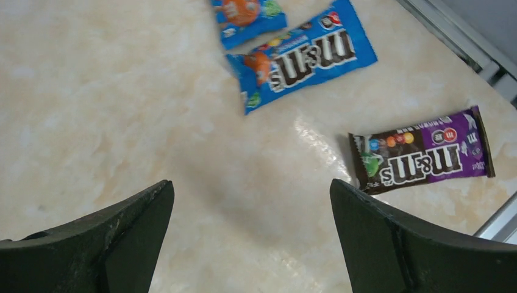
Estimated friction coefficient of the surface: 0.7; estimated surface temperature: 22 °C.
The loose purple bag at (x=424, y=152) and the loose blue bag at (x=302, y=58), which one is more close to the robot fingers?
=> loose blue bag
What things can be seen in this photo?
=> Two blue candy packets, a purple and brown candy packet, a pale mottled surface, metal-looking edges on the right and two dark gripper fingers are in view.
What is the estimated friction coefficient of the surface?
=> The estimated friction coefficient of the surface is 0.7.
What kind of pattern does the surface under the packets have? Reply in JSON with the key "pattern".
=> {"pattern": "mottled"}
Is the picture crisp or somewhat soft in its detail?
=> The picture is somewhat soft, with fine details a little blurred.
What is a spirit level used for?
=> A spirit level is used to check whether something is perfectly horizontal or vertical.
